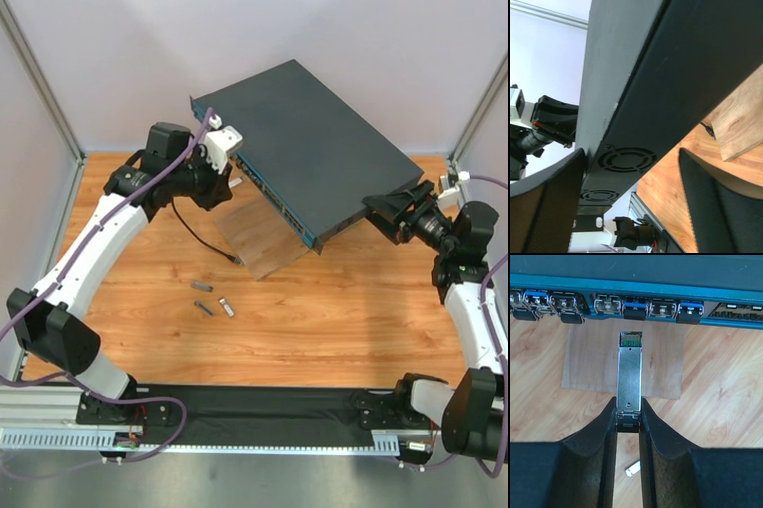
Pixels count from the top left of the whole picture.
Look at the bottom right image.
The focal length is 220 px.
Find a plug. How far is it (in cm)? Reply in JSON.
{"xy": [629, 370], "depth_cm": 13.0}
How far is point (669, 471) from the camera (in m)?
0.047
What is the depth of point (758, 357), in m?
0.419
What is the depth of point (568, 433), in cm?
41.0
